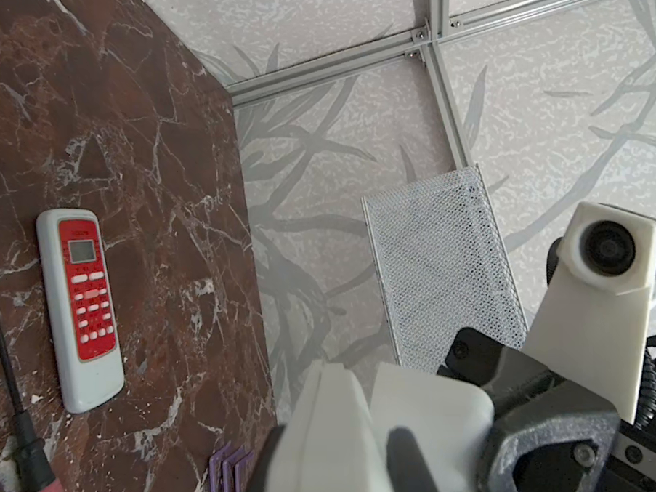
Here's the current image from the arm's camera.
In the real world, how wide is the red-and-white remote at 67,227, in cm? Format: JSON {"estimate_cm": 4.5}
Quick one: depth of the red-and-white remote at 67,227, in cm? Format: JSON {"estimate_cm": 35.6}
